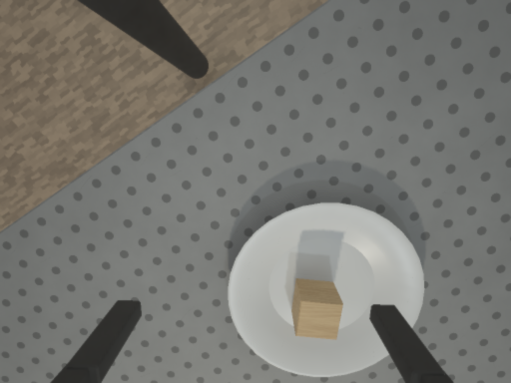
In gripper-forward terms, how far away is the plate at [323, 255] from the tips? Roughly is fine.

18 cm

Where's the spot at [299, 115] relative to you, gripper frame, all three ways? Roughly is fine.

4 cm right; 8 cm up; 19 cm forward

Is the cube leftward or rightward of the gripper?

right

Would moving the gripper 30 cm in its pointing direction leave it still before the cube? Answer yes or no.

no

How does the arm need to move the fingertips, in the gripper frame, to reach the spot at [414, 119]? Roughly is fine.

15 cm right; 7 cm up; 19 cm forward

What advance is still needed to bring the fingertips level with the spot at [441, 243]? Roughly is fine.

19 cm

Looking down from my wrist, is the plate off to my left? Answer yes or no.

no

